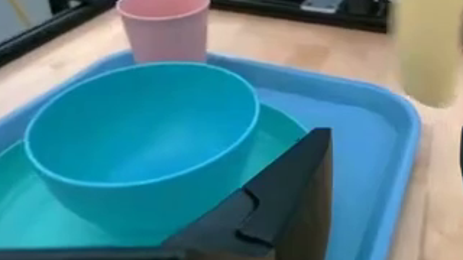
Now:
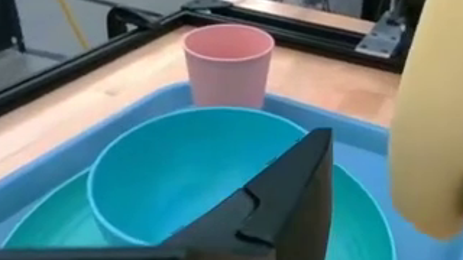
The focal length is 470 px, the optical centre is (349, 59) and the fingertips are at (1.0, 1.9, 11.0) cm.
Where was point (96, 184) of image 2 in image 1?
[31, 140]
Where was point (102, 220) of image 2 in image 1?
[47, 173]
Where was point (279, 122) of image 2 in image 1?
[224, 74]
